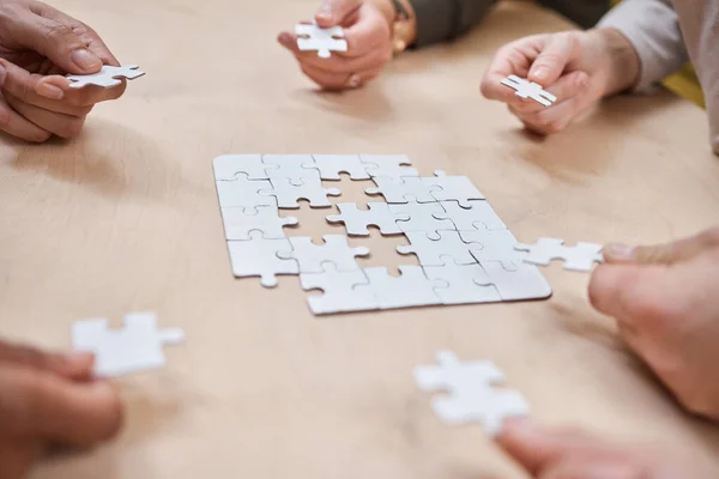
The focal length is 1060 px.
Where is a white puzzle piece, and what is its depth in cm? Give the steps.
Pixel: (125, 344)
Endpoints: (72, 345), (183, 340)
Apparent span = sqrt((183 - 72)^2 + (345 - 340)^2) = 111 px
True span: about 5.0 cm
Depth = focal length * true span / apparent span = 1060 * 5.0 / 111 = 47.7 cm
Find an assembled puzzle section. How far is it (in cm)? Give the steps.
Pixel: (408, 212)
Endpoints: (218, 198), (549, 286)
Apparent span = sqrt((549 - 218)^2 + (286 - 198)^2) = 342 px
True span: about 18.3 cm
Depth = focal length * true span / apparent span = 1060 * 18.3 / 342 = 56.7 cm
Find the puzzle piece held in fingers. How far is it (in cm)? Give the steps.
Pixel: (106, 77)
Endpoints: (70, 83), (144, 72)
Apparent span = sqrt((144 - 70)^2 + (83 - 72)^2) = 75 px
True span: about 4.3 cm
Depth = focal length * true span / apparent span = 1060 * 4.3 / 75 = 60.8 cm
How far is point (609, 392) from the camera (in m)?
0.49
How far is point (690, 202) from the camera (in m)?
0.64
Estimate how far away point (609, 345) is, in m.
0.52
